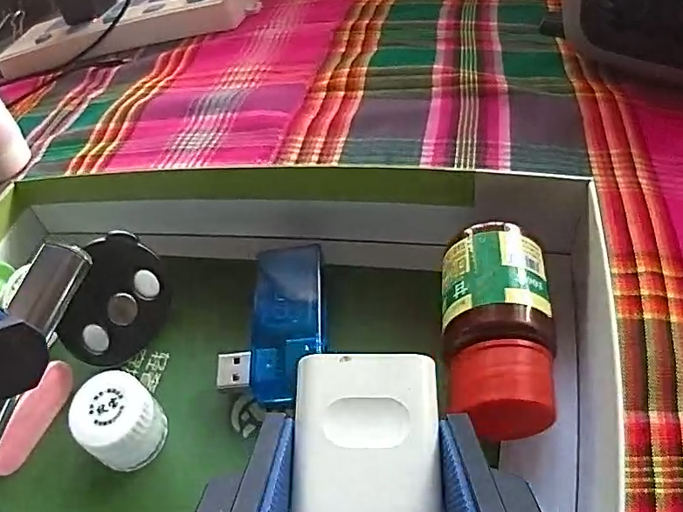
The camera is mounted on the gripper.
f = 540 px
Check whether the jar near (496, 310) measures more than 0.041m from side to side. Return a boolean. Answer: false
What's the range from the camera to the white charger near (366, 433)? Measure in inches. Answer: It's roughly 4.5in from the lens.
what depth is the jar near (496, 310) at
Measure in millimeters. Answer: 135mm or so.
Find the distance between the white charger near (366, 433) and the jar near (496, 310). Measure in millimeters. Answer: I'd say 48mm.
